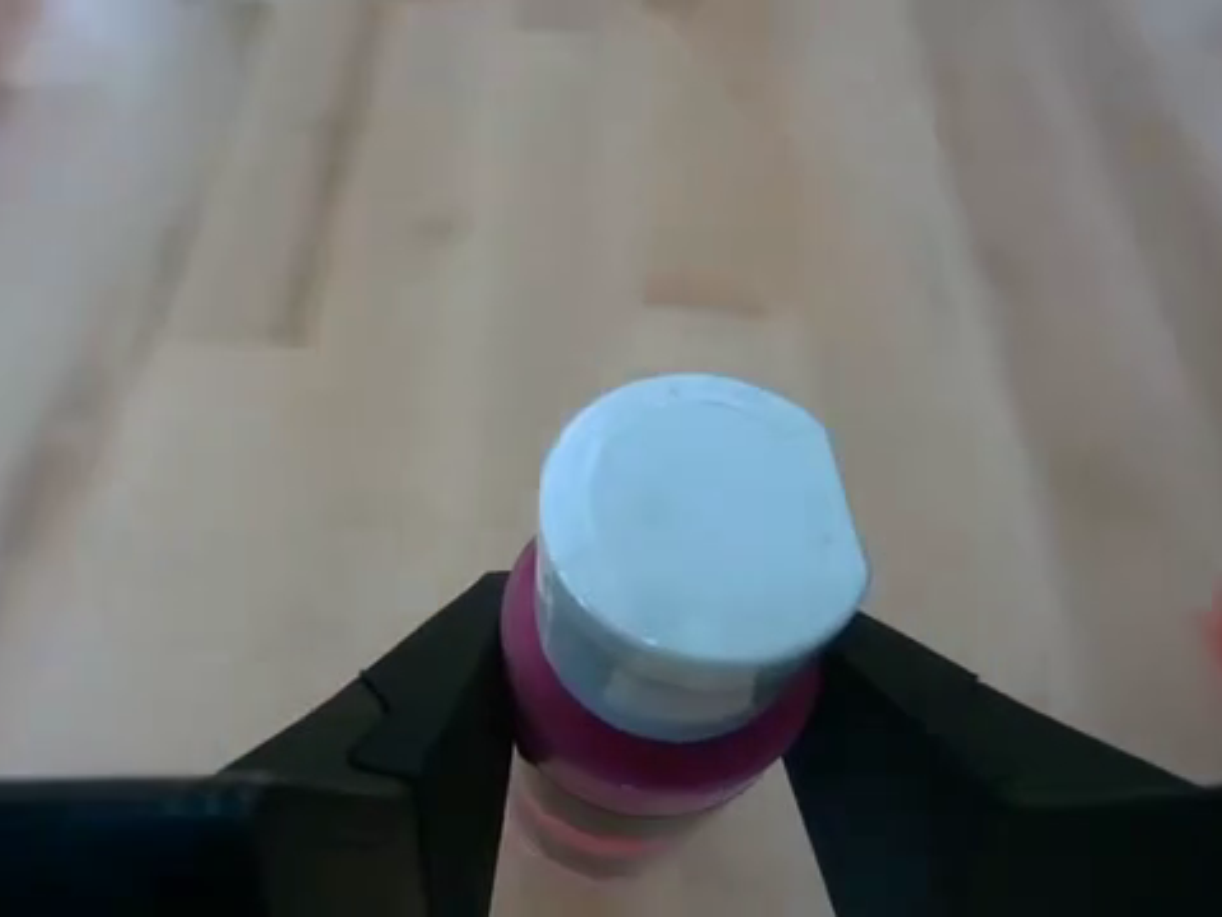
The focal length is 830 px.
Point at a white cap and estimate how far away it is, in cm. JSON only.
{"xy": [703, 574], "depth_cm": 6.0}
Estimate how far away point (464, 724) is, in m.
0.07
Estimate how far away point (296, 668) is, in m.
0.18
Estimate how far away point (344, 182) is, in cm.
24.9
